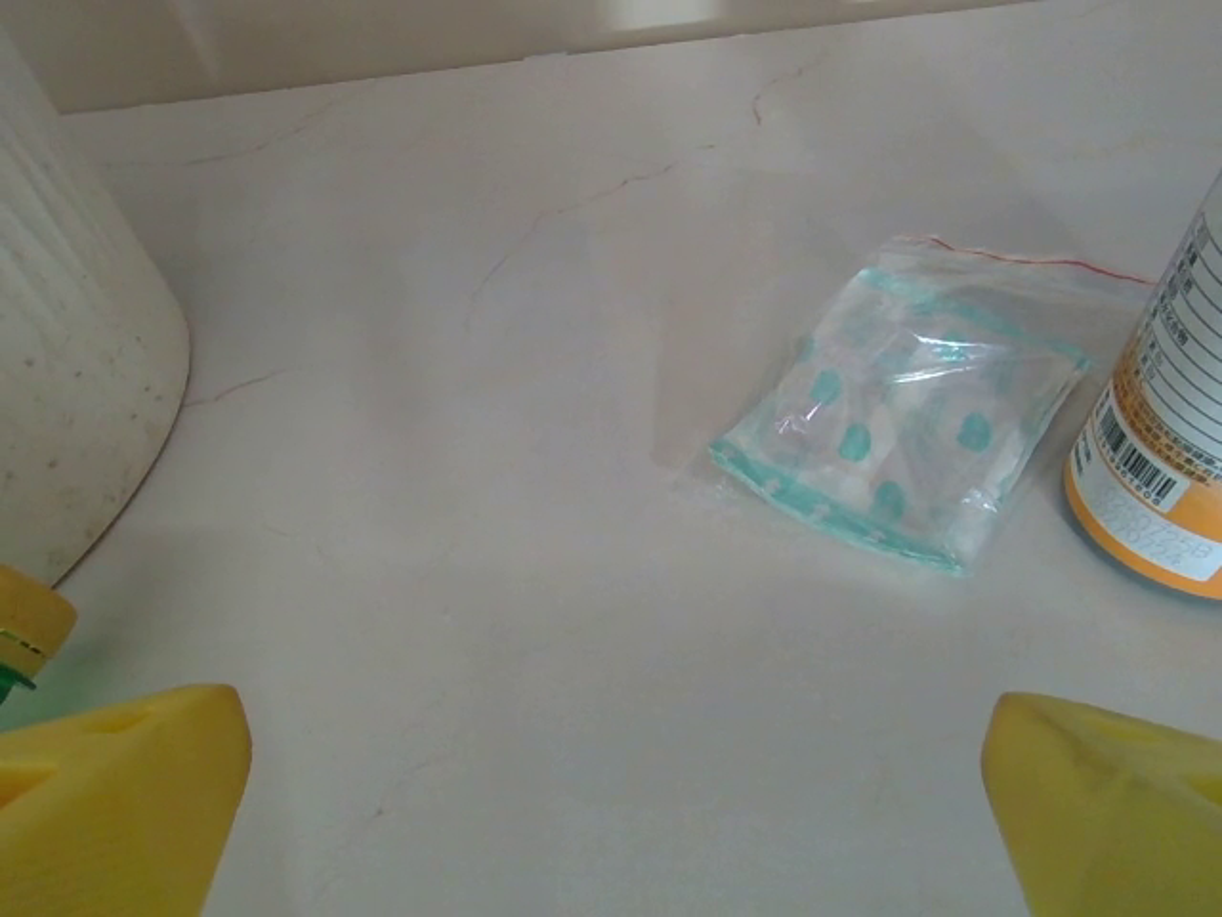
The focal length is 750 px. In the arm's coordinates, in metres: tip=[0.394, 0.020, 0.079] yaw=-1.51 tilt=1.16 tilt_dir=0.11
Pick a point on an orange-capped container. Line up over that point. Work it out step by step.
Orange-capped container: at (1156, 440)
Where the gripper would land: (659, 848)
Offset right in the picture ≈ 0.100 m
Offset up in the picture ≈ 0.059 m
Picture right, in the arm's axes = (cos(yaw), sin(yaw)) = (cos(-1.51), sin(-1.51)) = (0.061, -0.998)
Picture up, in the arm's axes = (-sin(yaw), cos(yaw)) = (0.998, 0.061)
Move = offset right · picture right + offset up · picture up = 0.100 · (0.061, -0.998) + 0.059 · (0.998, 0.061) = (0.065, -0.096) m
Goal = tip + move = (0.394, 0.020) + (0.065, -0.096) = (0.459, -0.076) m
Distance to move = √(0.065² + (-0.096)²) = 0.116 m
Lined up before the move (within 0.02 m)? 0.116 ≥ 0.02, so no
